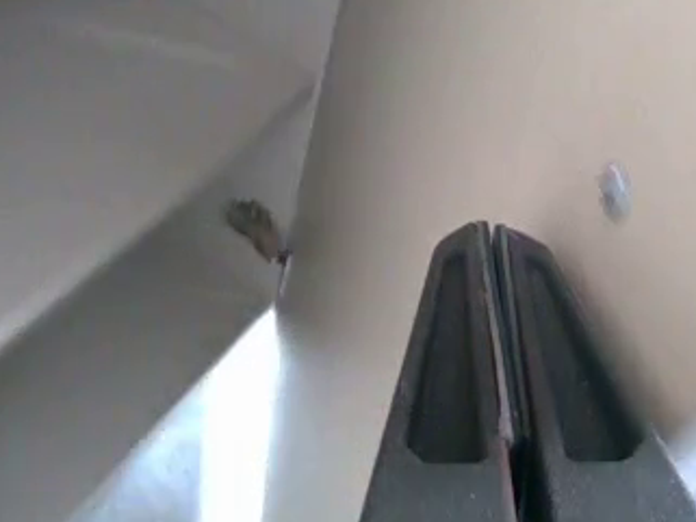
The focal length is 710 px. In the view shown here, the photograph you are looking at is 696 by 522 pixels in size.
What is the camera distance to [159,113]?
45.5cm

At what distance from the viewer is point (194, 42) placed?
0.500 metres

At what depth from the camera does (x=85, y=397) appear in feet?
2.004

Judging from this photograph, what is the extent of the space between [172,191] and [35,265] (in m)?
0.085

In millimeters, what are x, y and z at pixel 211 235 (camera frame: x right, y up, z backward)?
(-119, 23, -648)

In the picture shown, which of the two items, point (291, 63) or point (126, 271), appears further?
point (126, 271)

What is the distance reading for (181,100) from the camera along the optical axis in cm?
46.6

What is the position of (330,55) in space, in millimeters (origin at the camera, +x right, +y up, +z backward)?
(-10, 136, -471)

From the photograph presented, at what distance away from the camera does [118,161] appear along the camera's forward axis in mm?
425

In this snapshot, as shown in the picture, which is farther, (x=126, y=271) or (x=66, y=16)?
(x=126, y=271)

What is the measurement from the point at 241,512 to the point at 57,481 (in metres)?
0.199

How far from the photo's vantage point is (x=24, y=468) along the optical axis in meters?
0.566

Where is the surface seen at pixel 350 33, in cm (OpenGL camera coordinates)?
(0.2, 13.6, -42.7)

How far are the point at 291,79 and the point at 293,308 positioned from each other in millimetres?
192

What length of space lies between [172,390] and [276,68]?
0.301 m

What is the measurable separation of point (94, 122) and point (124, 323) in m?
0.265

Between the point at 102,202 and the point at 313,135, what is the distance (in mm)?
162

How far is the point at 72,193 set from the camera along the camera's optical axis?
40.4cm

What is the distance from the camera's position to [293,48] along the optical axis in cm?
48.4

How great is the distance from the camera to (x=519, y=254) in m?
0.107
